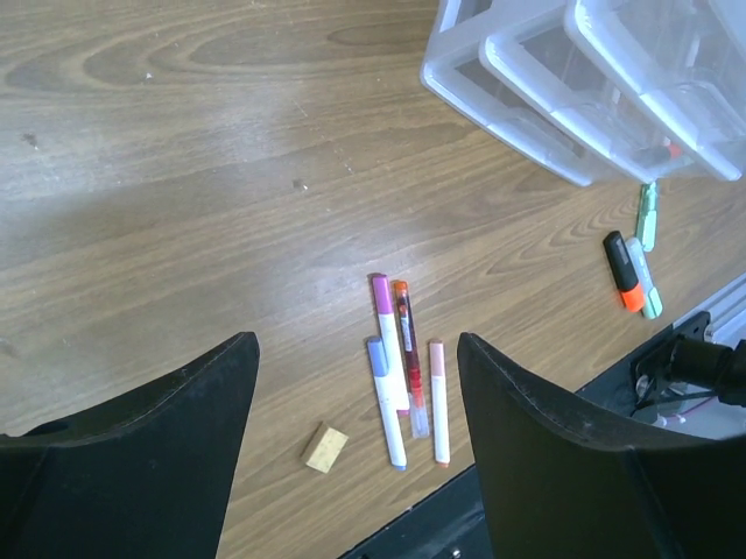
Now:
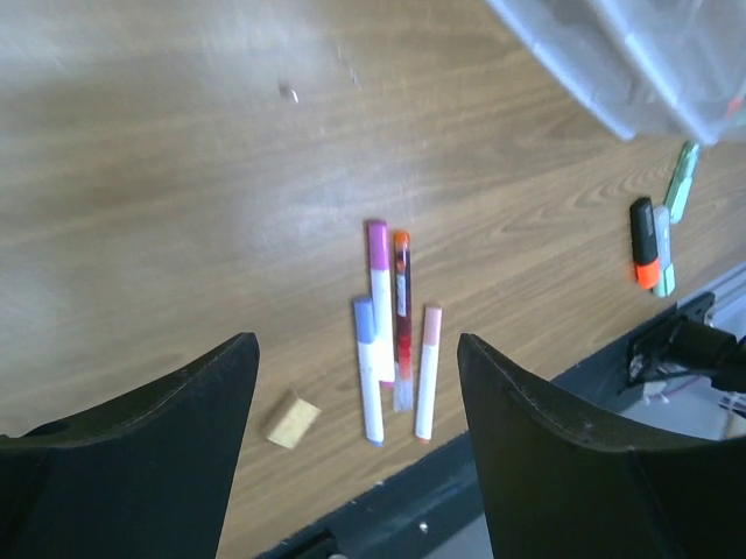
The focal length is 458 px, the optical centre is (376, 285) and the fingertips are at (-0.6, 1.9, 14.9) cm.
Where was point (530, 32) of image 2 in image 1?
[484, 116]
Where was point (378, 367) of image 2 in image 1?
[394, 398]
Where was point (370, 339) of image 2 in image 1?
[384, 373]
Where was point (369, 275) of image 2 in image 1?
[377, 319]
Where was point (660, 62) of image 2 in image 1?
[587, 127]
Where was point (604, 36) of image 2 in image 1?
[538, 113]
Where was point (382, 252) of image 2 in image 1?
[386, 299]
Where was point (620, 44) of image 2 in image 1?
[550, 118]
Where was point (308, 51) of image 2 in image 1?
[311, 154]
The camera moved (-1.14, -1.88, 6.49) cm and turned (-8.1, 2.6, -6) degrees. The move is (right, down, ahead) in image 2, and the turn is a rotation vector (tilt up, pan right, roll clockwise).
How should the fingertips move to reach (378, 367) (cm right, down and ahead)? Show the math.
Match in image 1: (394, 398)
Lens distortion: small
Without the rotation = (394, 398) rotated by (8.1, -2.6, 6) degrees = (365, 331)
Shift in y = 331 - 367 = -36 px
Pixels from centre = 331 - 285 = 46 px
Depth = (focal length * move down - pixels from centre * move ahead) / shift = (458 * (-1.88) - 46 * 6.49) / (-36) = (-861.04 - 298.54) / (-36) = -1159.58 / (-36) = 32.2 cm
Right of the camera = (x - centre x) * depth / focal length = (378 - 376) * 32.2 / 458 = 0.1 cm
Down from the camera = (y - centre y) * depth / focal length = (367 - 285) * 32.2 / 458 = 5.8 cm
From the fingertips = (right, down, depth) - fingertips = (0.1, 5.8, 32.2) - (-0.6, 1.9, 14.9) = (0.7, 3.9, 17.3) cm
Between the fingers? no
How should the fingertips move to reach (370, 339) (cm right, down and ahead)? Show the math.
Match in image 1: (384, 373)
Lens distortion: small
Without the rotation = (384, 373) rotated by (8.1, -2.6, 6) degrees = (358, 307)
Shift in y = 307 - 339 = -32 px
Pixels from centre = 307 - 285 = 22 px
Depth = (focal length * move down - pixels from centre * move ahead) / shift = (458 * (-1.88) - 22 * 6.49) / (-32) = (-861.04 - 142.78) / (-32) = -1003.82 / (-32) = 31.4 cm
Right of the camera = (x - centre x) * depth / focal length = (370 - 376) * 31.4 / 458 = -0.4 cm
Down from the camera = (y - centre y) * depth / focal length = (339 - 285) * 31.4 / 458 = 3.7 cm
From the fingertips = (right, down, depth) - fingertips = (-0.4, 3.7, 31.4) - (-0.6, 1.9, 14.9) = (0.2, 1.8, 16.5) cm
Between the fingers? no
